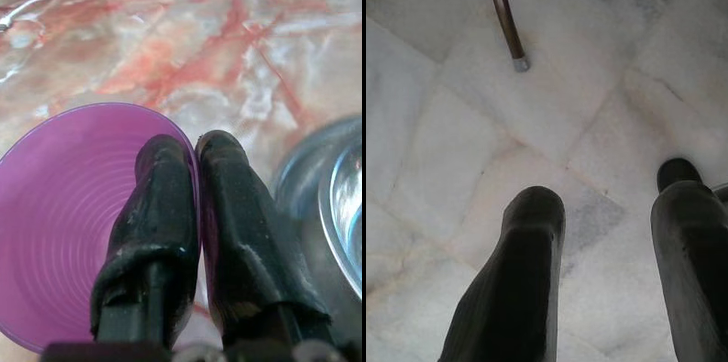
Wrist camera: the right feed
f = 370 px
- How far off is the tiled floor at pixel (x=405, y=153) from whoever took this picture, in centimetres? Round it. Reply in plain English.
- It's roughly 66 centimetres from the lens.
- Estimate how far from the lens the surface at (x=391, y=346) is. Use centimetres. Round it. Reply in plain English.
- The surface at (x=391, y=346) sits about 72 centimetres away.
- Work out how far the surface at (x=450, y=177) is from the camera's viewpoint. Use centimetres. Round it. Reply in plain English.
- I'd estimate 65 centimetres.
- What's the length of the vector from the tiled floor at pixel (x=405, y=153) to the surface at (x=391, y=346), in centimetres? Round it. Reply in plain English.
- ~36 centimetres
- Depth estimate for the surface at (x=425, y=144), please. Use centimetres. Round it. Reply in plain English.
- Looks like 65 centimetres.
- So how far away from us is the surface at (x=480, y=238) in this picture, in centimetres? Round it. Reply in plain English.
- Approximately 65 centimetres.
